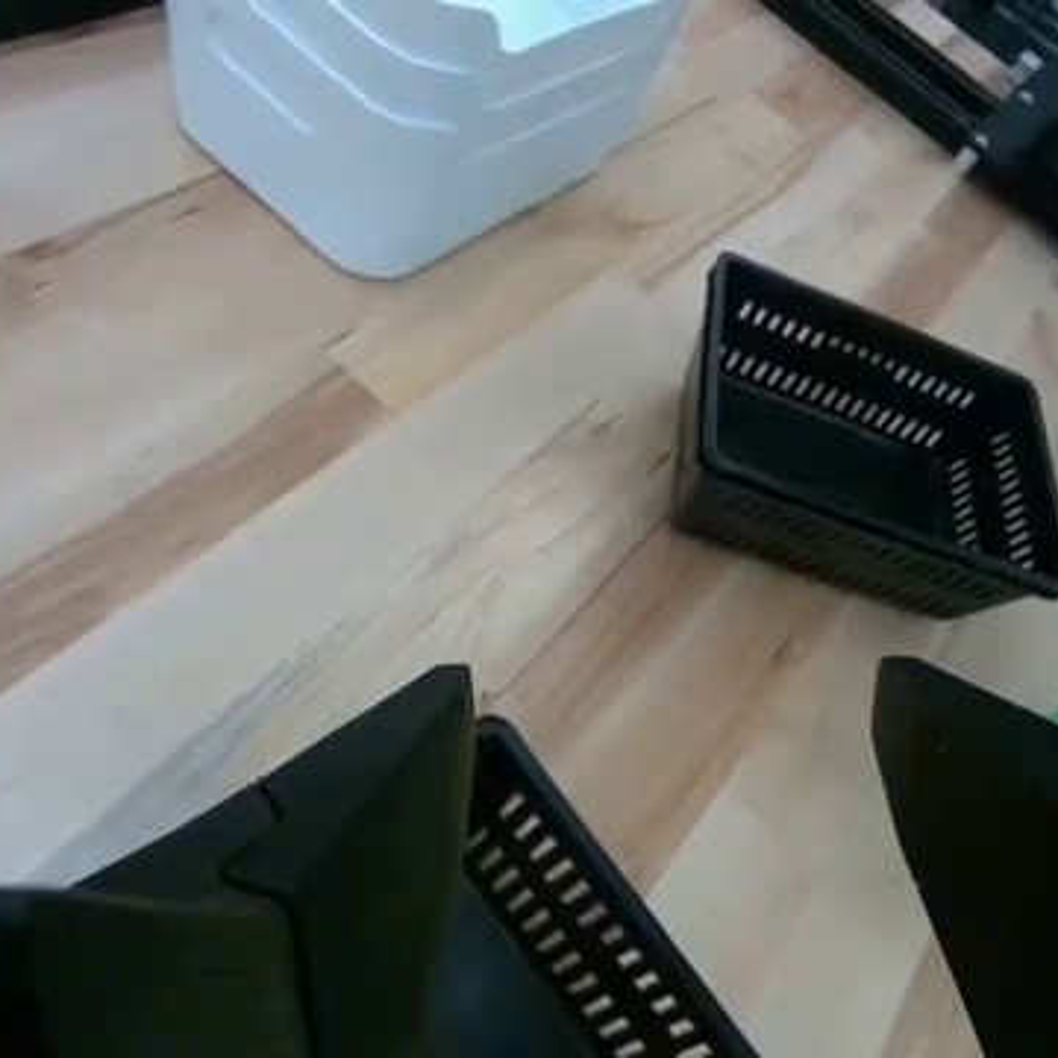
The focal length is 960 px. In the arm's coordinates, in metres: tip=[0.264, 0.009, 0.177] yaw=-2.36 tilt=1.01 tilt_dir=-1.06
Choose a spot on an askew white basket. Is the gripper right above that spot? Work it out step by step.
Askew white basket: at (404, 130)
Where the gripper would land: (343, 983)
Gap right in the image ≈ -0.033 m (measured parallel to the ground, though from here the point appears right of the landing spot)
Gap up in the image ≈ 0.253 m
Image right, in the arm's axes = (cos(yaw), sin(yaw)) = (cos(-2.36), sin(-2.36)) = (-0.710, -0.704)
Image up, in the arm's axes = (-sin(yaw), cos(yaw)) = (0.704, -0.710)
Move = gap right · image right + gap up · image up = -0.033 · (-0.710, -0.704) + 0.253 · (0.704, -0.710) = (0.202, -0.156) m
Target = tip + move = (0.264, 0.009) + (0.202, -0.156) = (0.466, -0.147) m
Distance to move = √(0.202² + (-0.156)²) = 0.255 m
Lined up (within 0.02 m)? 0.255 ≥ 0.02, so no
